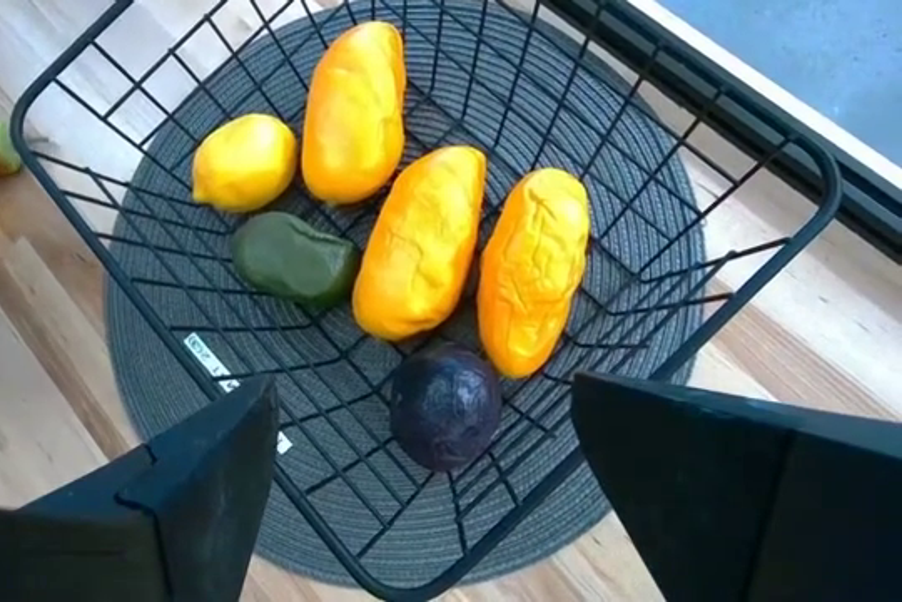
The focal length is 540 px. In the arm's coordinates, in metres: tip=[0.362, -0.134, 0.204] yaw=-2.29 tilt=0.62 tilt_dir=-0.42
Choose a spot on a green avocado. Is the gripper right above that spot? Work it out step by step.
Green avocado: at (293, 260)
Spot straight below the gripper: (465, 415)
Error right in the image ≈ -0.092 m
Error up in the image ≈ 0.085 m
Image right, in the arm's axes = (cos(yaw), sin(yaw)) = (cos(-2.29), sin(-2.29)) = (-0.659, -0.752)
Image up, in the arm's axes = (-sin(yaw), cos(yaw)) = (0.752, -0.659)
Move = error right * image right + error up * image up = -0.092 * (-0.659, -0.752) + 0.085 * (0.752, -0.659) = (0.125, 0.013) m
Target = tip + move = (0.362, -0.134) + (0.125, 0.013) = (0.487, -0.121) m
Length of the move = sqrt(0.125^2 + 0.013^2) = 0.126 m
Lined up (within 0.02 m)? 0.126 >= 0.02, so no
